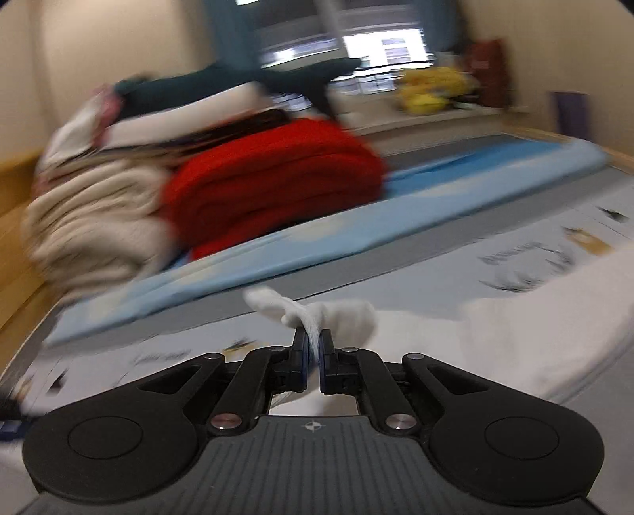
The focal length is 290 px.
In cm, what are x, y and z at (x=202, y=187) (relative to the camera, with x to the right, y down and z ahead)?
(-26.6, -18.9, 66.0)

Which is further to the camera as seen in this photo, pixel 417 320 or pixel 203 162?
pixel 203 162

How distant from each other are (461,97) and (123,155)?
1440 millimetres

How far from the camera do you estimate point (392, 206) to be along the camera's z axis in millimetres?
653

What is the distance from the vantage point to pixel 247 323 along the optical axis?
46.5 cm

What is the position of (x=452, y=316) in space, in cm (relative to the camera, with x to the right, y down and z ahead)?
(17.8, 6.5, 34.9)

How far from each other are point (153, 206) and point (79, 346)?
0.425m

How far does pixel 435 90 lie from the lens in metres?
1.131

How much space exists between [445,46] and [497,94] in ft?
1.998

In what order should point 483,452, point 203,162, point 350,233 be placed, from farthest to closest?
point 203,162
point 350,233
point 483,452

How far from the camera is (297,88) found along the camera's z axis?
2.538 ft

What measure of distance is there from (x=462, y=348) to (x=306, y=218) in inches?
20.98

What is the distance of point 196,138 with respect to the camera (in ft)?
2.359

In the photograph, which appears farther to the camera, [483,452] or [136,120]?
[136,120]

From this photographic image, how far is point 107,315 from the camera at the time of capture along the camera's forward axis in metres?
0.604

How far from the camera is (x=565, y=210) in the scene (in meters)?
0.458

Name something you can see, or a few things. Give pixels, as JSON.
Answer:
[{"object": "white garment", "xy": [337, 312]}]

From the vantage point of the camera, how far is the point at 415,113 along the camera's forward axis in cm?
114.3
